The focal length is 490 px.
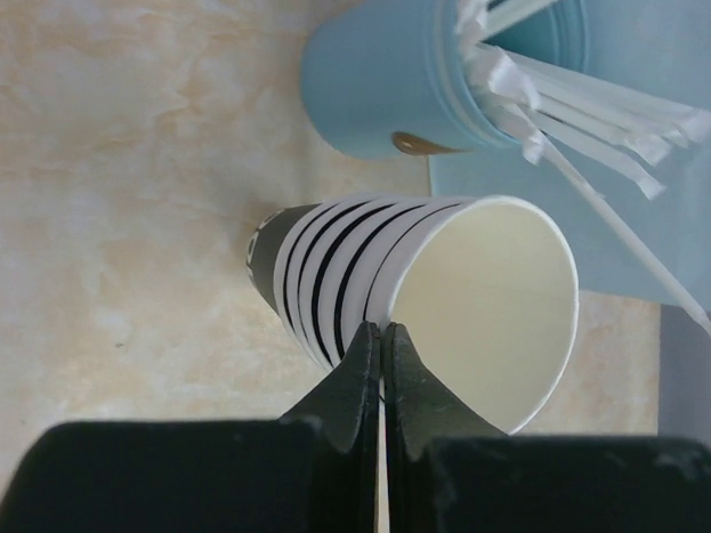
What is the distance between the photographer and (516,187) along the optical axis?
33.9 centimetres

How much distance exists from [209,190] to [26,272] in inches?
4.40

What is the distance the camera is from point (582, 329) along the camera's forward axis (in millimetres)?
567

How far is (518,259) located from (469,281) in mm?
24

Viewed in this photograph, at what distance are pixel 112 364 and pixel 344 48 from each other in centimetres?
24.2

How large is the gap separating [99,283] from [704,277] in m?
0.338

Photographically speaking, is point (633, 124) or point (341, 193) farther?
point (341, 193)

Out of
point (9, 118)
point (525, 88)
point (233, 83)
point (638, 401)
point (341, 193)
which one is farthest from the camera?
point (638, 401)

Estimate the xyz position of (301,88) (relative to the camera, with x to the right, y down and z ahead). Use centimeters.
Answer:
(-3.7, -12.5, 34.9)

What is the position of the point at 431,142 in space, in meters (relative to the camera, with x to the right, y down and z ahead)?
(0.045, -0.073, 0.286)

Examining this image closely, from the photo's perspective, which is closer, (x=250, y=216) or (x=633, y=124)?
(x=633, y=124)

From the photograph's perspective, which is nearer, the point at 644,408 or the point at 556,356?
the point at 556,356

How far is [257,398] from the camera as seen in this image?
0.365 m

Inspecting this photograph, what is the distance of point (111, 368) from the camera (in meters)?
0.312

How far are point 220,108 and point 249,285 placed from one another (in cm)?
11.9

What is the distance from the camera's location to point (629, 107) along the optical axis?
240mm

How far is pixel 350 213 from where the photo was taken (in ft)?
0.624

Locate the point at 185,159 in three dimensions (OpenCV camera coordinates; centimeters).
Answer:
(-10.7, -6.8, 31.7)

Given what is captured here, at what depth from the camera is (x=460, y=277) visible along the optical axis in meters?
0.208

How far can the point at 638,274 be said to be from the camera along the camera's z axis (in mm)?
274

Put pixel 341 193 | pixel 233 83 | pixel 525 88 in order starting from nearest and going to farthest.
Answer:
pixel 525 88, pixel 233 83, pixel 341 193

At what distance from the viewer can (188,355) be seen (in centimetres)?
33.5

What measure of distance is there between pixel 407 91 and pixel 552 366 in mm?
159
